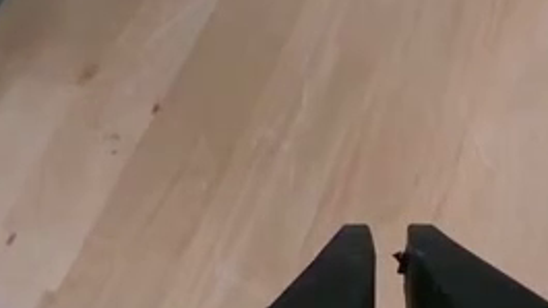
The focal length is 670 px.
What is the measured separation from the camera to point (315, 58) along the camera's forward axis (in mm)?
310

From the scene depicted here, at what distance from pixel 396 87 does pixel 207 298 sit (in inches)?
4.64

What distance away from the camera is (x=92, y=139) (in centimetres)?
32.5

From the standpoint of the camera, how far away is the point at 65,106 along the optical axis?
0.34 m

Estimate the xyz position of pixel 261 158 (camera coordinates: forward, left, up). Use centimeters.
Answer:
(28.9, 0.5, -0.2)

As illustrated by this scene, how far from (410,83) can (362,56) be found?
2.8cm

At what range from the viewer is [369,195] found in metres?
0.26

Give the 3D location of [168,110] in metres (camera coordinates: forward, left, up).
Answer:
(0.320, 0.049, 0.021)

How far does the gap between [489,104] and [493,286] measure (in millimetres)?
202

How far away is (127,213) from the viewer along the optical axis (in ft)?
0.97

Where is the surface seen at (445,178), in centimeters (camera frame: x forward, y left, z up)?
(25.7, -6.7, -1.0)

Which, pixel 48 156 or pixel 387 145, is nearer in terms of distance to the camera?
pixel 387 145

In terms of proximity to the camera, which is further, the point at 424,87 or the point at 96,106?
the point at 96,106

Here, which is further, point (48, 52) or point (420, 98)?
point (48, 52)

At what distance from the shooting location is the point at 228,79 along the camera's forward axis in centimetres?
32.0

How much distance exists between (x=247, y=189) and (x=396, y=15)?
108 mm

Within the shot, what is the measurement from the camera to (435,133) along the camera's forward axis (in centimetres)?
26.9

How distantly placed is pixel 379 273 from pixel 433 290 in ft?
0.54

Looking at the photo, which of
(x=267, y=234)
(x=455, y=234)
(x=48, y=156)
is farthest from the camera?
(x=48, y=156)

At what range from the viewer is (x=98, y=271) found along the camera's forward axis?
0.28 m

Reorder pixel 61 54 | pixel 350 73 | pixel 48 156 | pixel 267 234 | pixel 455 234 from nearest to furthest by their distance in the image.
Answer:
pixel 455 234 → pixel 267 234 → pixel 350 73 → pixel 48 156 → pixel 61 54

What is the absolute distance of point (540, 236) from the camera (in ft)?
0.77

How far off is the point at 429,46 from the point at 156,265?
0.15 metres
